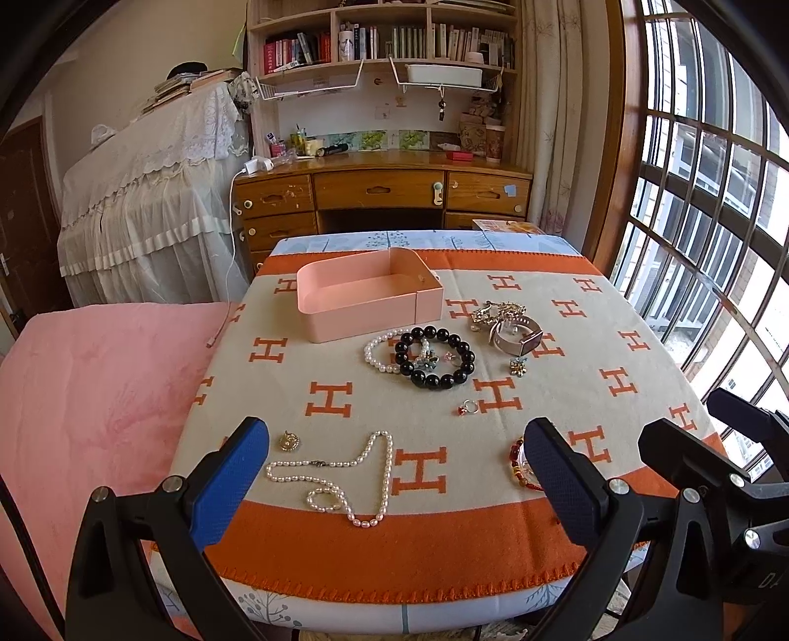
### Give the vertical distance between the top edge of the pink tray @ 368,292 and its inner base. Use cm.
4

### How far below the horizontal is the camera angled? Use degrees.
39

